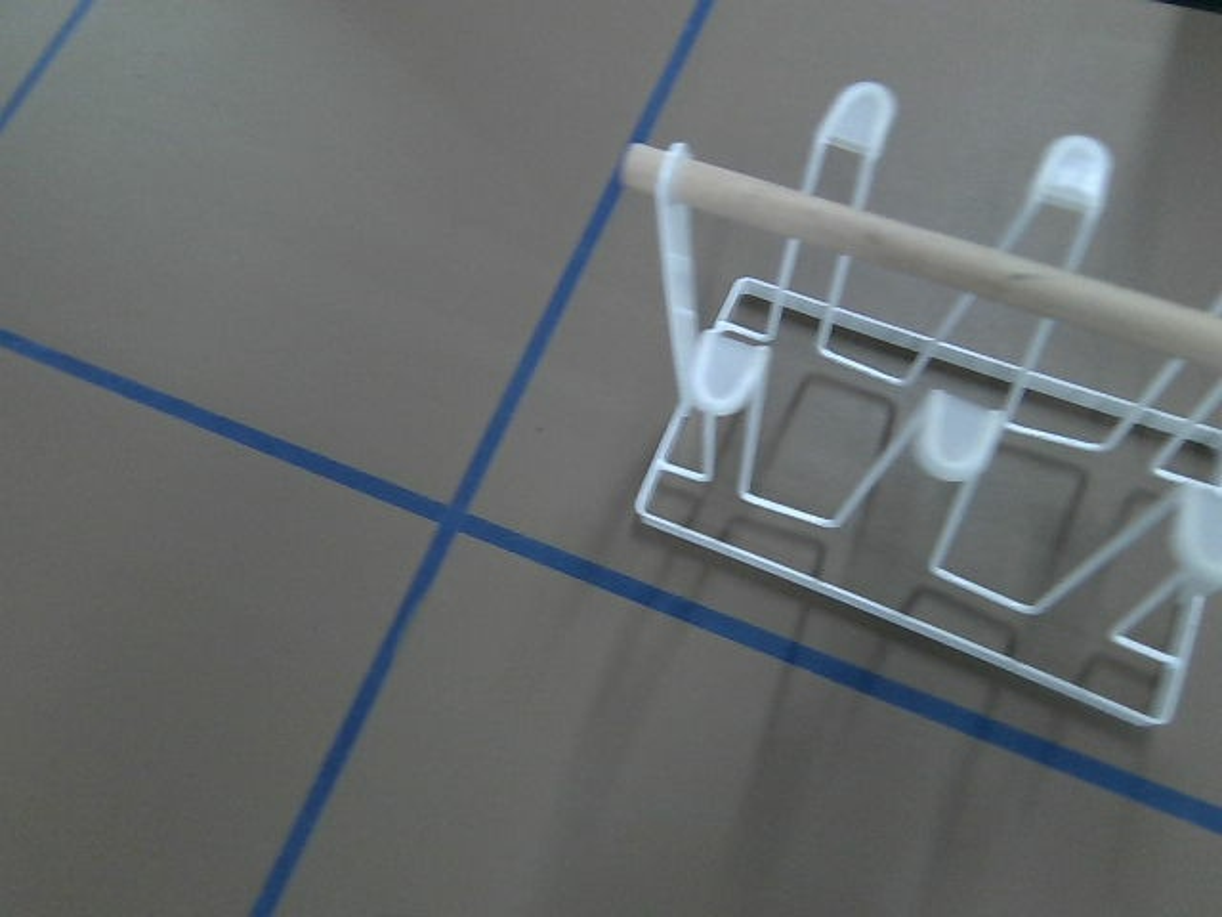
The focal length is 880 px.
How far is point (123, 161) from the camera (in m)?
0.54
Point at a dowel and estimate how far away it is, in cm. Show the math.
Pixel: (1142, 319)
Opposite edges: (945, 284), (959, 239)
Span in the image = sqrt((959 - 945)^2 + (284 - 239)^2) = 47 px
True span: about 1.3 cm
Distance from the camera = focal length * true span / span in the image = 880 * 1.3 / 47 = 24.3 cm
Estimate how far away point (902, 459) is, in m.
0.41
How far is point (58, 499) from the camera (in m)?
0.46
